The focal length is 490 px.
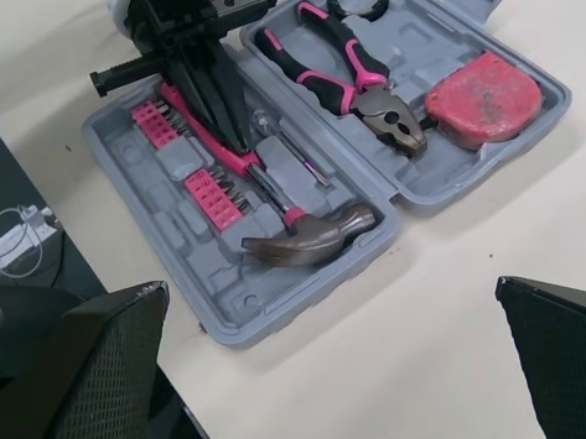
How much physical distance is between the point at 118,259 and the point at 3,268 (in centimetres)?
99.7

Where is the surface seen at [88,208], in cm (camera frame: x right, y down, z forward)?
(-13.6, -0.7, 32.0)

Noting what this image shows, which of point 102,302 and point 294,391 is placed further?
point 294,391

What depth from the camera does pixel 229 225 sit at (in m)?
0.279

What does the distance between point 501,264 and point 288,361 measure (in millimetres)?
128

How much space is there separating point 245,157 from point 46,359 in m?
0.238

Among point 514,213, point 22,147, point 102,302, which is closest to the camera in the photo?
point 102,302

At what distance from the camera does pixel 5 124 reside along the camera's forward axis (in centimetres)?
37.0

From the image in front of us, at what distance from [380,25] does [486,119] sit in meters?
0.116

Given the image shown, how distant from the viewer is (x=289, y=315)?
0.839 feet

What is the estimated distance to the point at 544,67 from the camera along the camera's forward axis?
0.333 metres

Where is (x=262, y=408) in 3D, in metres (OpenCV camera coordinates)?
(-0.016, 0.097, 0.241)

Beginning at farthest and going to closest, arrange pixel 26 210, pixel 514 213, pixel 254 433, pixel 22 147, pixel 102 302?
pixel 26 210, pixel 22 147, pixel 514 213, pixel 254 433, pixel 102 302

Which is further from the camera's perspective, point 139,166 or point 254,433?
point 139,166

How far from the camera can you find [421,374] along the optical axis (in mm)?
240

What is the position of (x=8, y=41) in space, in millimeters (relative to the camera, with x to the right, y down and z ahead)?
(-248, -155, 422)

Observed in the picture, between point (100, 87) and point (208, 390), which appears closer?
point (208, 390)

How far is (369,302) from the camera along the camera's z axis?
0.860 ft

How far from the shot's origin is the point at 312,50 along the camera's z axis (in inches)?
13.64

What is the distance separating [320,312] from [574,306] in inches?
7.56

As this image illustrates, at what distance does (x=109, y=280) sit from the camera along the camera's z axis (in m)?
0.291

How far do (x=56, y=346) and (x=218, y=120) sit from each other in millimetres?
243

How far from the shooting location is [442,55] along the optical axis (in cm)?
32.6
